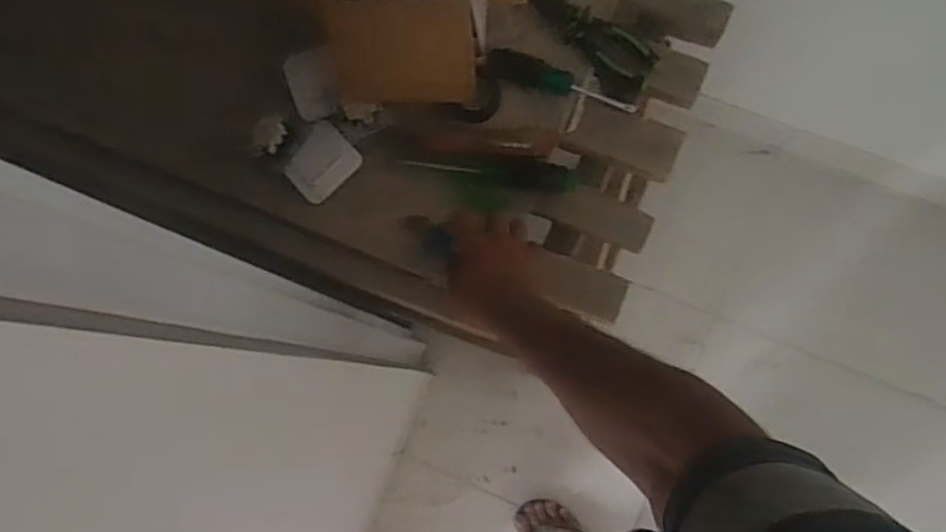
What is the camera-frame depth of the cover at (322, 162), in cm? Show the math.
Edge pixels: (294, 187), (346, 138)
True size parallel to the image plane ≈ 8.2 cm
Size in pixels = √((346 - 294)² + (187 - 138)²) = 71 px
Focal length ≈ 660 px
Distance from the camera = focal length × true size / size in pixels = 660 × 8.2 / 71 = 76.2 cm
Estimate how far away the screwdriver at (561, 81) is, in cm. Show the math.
Edge pixels: (487, 58), (636, 107)
True size parallel to the image plane ≈ 17.7 cm
Size in pixels = √((636 - 487)² + (107 - 58)²) = 157 px
Distance from the camera = focal length × true size / size in pixels = 660 × 17.7 / 157 = 74.4 cm
